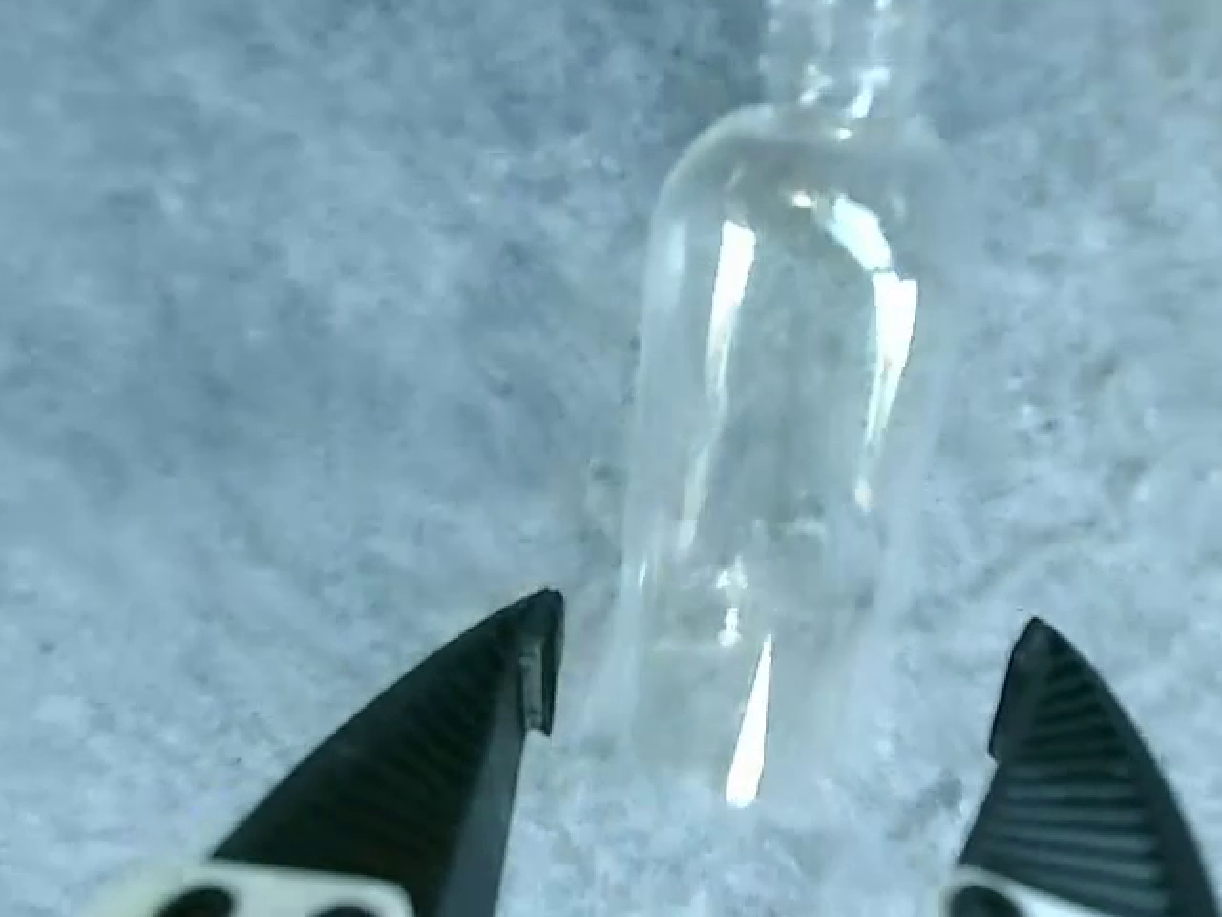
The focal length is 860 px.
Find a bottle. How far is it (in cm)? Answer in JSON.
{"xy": [799, 323], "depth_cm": 13.3}
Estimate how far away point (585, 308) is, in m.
0.133
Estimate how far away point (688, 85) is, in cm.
11.8
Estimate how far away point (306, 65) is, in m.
0.120
